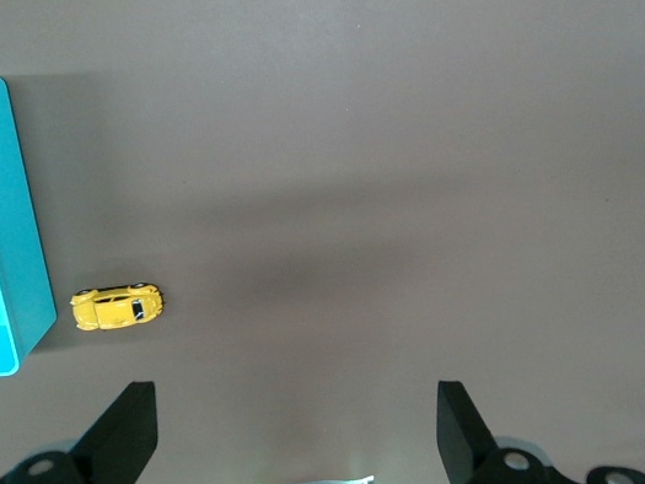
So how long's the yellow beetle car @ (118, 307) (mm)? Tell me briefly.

The physical length of the yellow beetle car @ (118, 307) comes to roughly 94 mm.

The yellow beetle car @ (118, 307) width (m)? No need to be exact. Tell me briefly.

Width-wise, the yellow beetle car @ (118, 307) comes in at 0.04 m.

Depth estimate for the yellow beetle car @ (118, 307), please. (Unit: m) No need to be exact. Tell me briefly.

The yellow beetle car @ (118, 307) lies at roughly 0.51 m from the camera.

